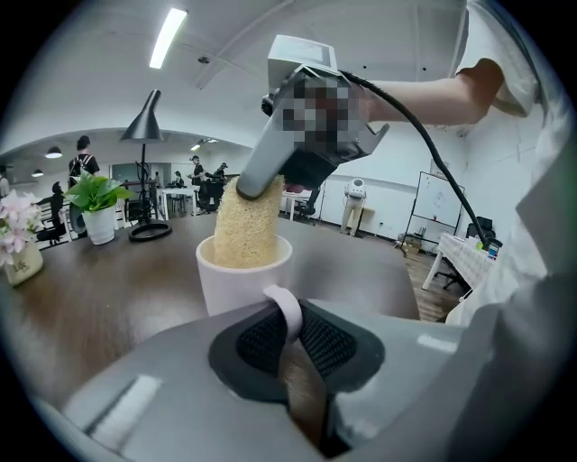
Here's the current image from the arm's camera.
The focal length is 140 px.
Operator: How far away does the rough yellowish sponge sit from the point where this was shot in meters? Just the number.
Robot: 0.12
